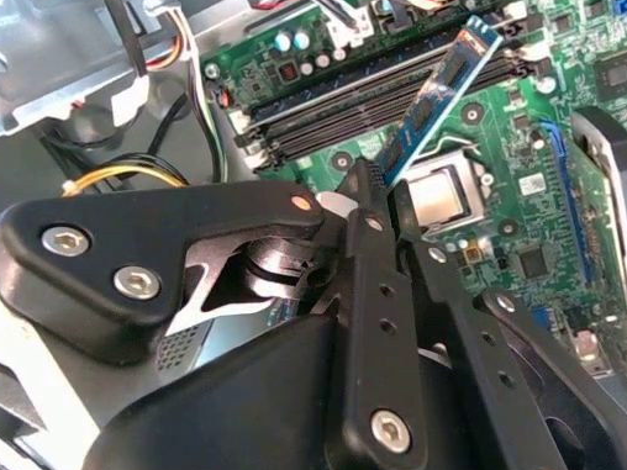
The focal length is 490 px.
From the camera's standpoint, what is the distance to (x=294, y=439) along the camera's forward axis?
0.225 ft

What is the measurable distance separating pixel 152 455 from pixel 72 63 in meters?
0.15

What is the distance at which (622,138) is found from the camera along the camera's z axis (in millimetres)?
186

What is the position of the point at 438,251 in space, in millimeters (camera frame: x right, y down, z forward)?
(33, 4, 126)

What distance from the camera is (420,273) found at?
114mm

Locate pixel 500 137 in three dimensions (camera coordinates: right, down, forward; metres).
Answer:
(0.101, -0.053, 0.257)

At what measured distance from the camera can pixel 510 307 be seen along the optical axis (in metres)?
0.12

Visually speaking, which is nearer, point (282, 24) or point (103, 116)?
point (282, 24)

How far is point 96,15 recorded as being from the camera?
0.19 meters

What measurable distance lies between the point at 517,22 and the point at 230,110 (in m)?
0.15

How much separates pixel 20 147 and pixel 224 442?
26.7cm

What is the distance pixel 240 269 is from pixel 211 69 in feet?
0.57

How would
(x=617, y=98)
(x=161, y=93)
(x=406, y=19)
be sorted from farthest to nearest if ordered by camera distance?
(x=161, y=93), (x=617, y=98), (x=406, y=19)

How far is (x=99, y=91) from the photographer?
11.28 inches

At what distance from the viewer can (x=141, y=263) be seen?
8.2 cm

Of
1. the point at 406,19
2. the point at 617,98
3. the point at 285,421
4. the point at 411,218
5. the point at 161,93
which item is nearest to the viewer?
the point at 285,421

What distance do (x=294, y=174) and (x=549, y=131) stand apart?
0.14m

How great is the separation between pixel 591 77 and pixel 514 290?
0.14 metres

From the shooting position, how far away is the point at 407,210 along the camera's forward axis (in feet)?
0.48

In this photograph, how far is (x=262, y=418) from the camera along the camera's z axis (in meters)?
0.07

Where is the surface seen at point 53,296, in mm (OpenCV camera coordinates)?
(-38, 9, 74)

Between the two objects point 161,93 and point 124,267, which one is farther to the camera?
point 161,93

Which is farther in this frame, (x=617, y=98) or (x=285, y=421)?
(x=617, y=98)
